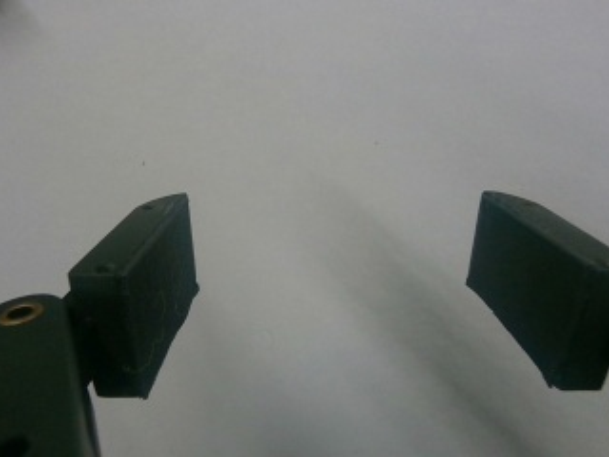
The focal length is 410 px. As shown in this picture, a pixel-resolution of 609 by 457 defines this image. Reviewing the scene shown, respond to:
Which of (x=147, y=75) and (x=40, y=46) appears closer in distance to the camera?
(x=147, y=75)

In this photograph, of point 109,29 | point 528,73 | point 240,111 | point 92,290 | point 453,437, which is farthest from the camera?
point 109,29

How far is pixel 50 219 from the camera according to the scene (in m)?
0.199

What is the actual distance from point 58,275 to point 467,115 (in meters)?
0.188

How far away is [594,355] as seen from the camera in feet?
0.243

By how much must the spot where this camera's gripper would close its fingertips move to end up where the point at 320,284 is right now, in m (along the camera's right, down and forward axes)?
(-0.003, 0.012, 0.036)

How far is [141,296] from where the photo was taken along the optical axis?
0.248ft

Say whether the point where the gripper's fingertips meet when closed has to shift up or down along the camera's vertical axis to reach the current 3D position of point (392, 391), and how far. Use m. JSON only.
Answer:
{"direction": "down", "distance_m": 0.042}

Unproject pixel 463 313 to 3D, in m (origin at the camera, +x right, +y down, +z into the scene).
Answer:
(0.052, 0.027, 0.134)

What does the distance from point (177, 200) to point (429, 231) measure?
0.090 metres

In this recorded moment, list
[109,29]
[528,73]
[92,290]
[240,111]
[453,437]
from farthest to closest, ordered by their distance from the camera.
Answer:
[109,29]
[240,111]
[528,73]
[453,437]
[92,290]

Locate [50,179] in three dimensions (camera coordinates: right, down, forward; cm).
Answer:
(-13.1, -2.5, 21.1)

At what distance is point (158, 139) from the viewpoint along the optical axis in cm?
20.2

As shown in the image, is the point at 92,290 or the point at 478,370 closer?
the point at 92,290

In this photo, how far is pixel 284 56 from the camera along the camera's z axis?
0.206 m

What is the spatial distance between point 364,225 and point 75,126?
0.566 ft

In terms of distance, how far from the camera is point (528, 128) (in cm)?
15.6

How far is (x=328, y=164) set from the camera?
0.171 m

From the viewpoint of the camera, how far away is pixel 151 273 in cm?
8.0

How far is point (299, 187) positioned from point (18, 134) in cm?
18.1

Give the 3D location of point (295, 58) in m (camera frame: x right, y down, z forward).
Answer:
(-0.004, -0.084, 0.203)

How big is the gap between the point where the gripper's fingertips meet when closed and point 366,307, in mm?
36

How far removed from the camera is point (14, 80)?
262 millimetres

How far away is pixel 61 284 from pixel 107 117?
9.4cm

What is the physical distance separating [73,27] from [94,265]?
0.880ft

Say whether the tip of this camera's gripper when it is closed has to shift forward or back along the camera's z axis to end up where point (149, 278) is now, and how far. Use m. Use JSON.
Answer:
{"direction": "back", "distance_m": 0.033}

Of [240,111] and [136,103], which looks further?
[136,103]
